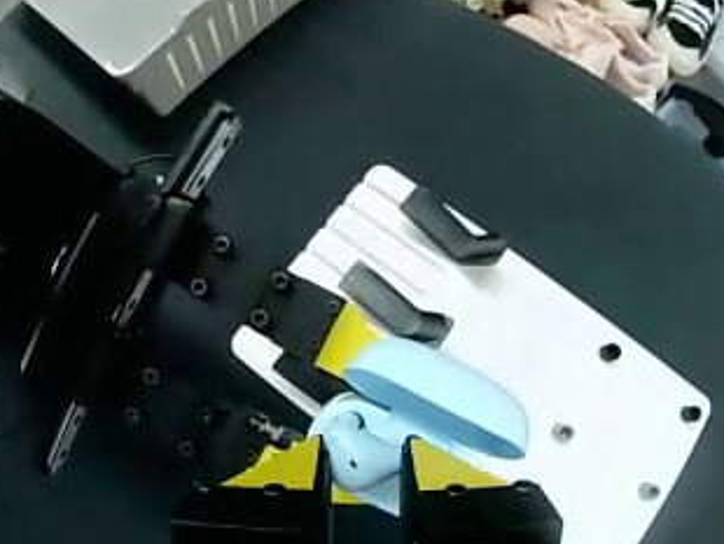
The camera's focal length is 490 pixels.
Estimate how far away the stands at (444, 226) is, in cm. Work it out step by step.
Physical size ≈ 6.6 cm
Endpoints: (405, 201), (497, 261)
Size in the image = sqrt((497 - 405)^2 + (261 - 201)^2) = 110 px
Depth = focal length * physical size / size in the image = 490 * 6.6 / 110 = 29.4 cm
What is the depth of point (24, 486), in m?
0.27
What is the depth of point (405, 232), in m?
0.32
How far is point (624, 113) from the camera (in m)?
0.36
